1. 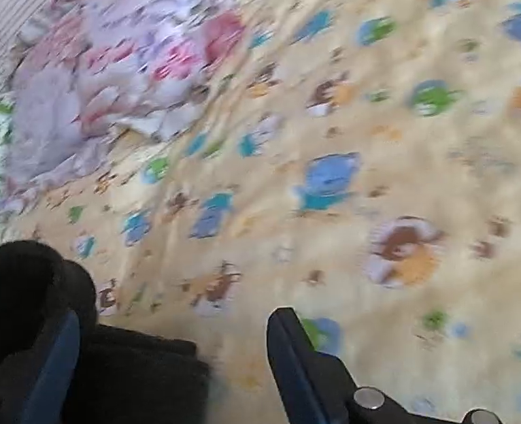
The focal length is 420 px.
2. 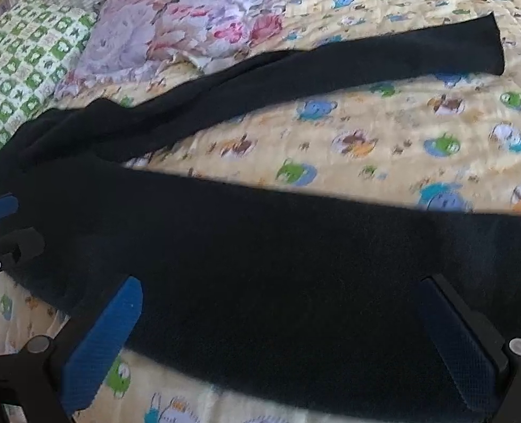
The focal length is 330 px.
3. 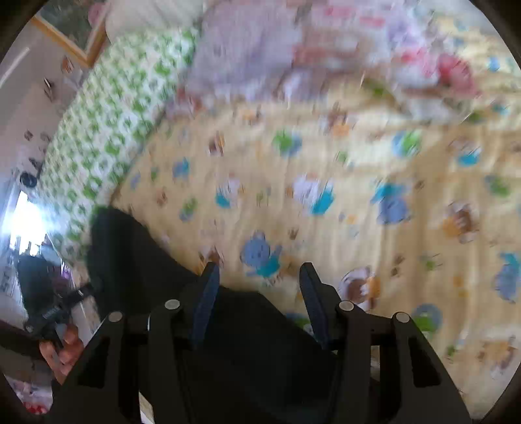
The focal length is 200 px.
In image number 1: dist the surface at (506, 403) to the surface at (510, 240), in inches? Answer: Approximately 2.1 inches.
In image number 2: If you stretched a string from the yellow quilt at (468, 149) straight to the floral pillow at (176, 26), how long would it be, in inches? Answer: Roughly 16.8 inches.
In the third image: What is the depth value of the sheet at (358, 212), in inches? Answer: Maybe 5.0 inches.
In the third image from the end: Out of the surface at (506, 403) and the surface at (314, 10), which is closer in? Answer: The nearer one is the surface at (506, 403).
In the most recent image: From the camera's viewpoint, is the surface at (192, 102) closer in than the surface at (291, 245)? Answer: no
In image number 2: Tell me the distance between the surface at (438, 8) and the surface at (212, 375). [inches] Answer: Close to 18.1 inches.
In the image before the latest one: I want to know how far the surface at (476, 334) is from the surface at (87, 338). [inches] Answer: About 3.9 inches apart.
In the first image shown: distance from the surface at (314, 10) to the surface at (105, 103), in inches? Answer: I get 9.6 inches.
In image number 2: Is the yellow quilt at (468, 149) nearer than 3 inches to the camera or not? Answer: no
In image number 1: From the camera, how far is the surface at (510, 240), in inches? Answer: About 4.9 inches.
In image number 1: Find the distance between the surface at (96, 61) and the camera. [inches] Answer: About 16.0 inches.
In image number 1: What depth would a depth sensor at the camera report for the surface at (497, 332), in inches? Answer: I'd say 4.3 inches.
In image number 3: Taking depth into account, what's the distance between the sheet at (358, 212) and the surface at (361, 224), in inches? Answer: My estimate is 0.3 inches.
